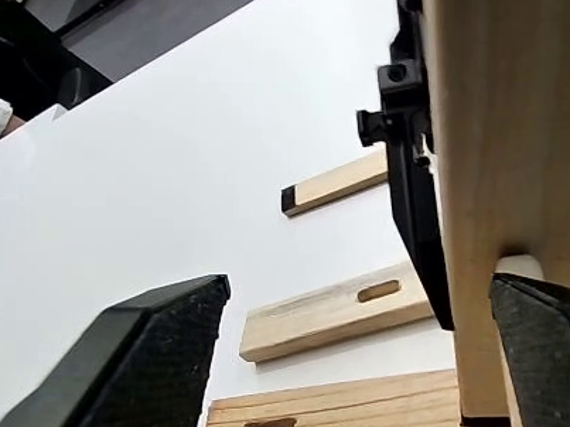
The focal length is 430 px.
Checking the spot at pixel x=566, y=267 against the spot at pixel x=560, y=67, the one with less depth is the spot at pixel x=560, y=67.
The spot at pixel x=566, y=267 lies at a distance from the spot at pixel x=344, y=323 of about 16 centimetres.
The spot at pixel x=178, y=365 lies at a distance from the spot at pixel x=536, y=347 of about 6 centimetres.
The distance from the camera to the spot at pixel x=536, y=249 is 10 centimetres.
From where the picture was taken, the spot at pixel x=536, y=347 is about 7 centimetres away.
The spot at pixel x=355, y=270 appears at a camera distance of 28 centimetres.
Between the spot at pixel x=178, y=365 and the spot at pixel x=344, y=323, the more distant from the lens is the spot at pixel x=344, y=323.
